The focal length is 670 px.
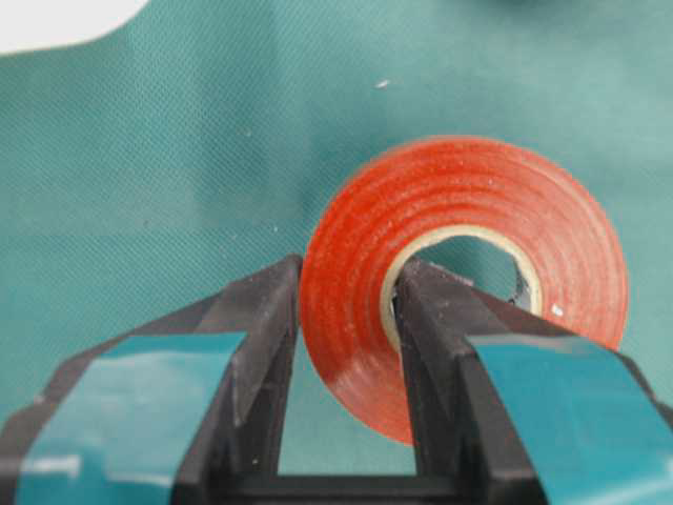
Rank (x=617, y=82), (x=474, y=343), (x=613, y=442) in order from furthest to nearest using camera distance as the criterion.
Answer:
(x=617, y=82), (x=474, y=343), (x=613, y=442)

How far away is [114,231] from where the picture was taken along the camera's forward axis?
0.659 feet

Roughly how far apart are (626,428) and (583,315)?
0.069 metres

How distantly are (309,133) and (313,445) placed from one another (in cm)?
9.8

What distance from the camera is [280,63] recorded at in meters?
0.188

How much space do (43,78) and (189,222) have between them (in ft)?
0.192

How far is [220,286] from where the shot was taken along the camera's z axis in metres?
0.203

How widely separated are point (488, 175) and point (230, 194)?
8.5cm

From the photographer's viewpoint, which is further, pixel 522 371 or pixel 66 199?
pixel 66 199

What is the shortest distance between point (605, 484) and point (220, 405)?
0.144ft

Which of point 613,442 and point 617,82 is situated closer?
point 613,442

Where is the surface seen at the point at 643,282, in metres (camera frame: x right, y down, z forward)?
(0.093, 0.010, 0.197)

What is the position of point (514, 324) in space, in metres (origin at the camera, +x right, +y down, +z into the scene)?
(0.030, 0.012, 0.108)

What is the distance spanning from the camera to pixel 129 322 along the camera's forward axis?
207 mm

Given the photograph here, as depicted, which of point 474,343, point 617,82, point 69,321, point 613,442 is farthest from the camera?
point 69,321

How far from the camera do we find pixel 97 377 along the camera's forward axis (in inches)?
3.45

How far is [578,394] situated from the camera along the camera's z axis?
0.083 metres

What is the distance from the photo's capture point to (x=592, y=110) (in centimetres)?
18.7

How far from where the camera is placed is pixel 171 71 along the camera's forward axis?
7.48 inches

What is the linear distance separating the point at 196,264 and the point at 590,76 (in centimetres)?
12.5

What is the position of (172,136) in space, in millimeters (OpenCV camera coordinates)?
(-44, -32, 194)

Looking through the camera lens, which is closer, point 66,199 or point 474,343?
point 474,343

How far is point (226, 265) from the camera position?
20.1 centimetres
